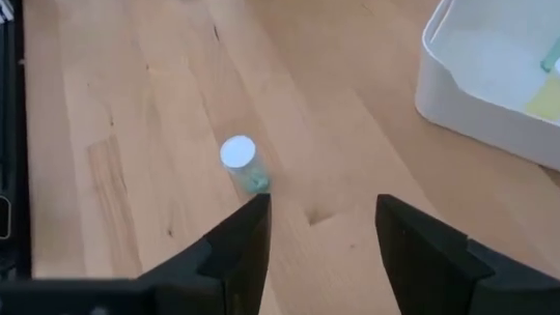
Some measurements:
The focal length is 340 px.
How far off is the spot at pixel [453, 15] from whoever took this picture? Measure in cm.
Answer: 31 centimeters
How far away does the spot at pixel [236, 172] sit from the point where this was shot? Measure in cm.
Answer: 25 centimeters
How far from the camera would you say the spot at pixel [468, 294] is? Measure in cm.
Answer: 6 centimeters
